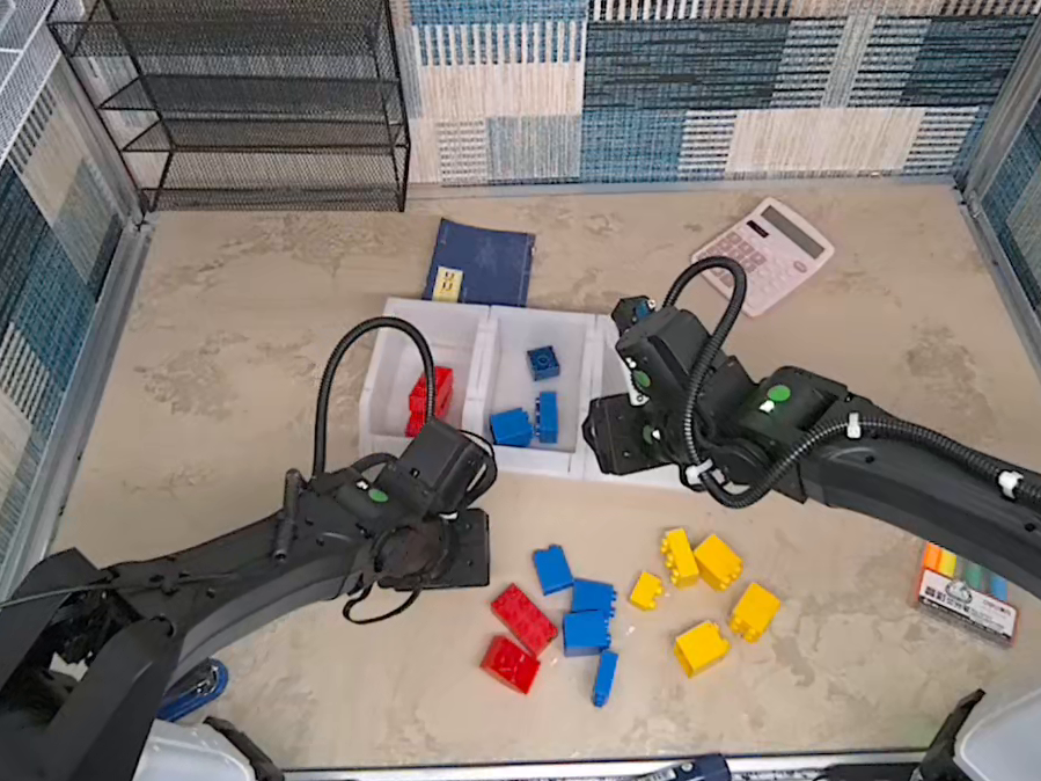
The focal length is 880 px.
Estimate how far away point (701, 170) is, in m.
1.257
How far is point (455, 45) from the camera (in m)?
1.095
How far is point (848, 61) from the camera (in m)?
1.121
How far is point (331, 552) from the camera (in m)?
0.581
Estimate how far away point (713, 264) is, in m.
0.723
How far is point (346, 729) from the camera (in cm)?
80.7
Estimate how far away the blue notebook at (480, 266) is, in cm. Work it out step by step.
True size ≈ 12.7 cm
Endpoints: (431, 257), (528, 274)
Size in pixels = √((528 − 431)² + (274 − 257)²) = 98 px
Distance = focal length × true size / size in pixels = 880 × 12.7 / 98 = 114.0 cm
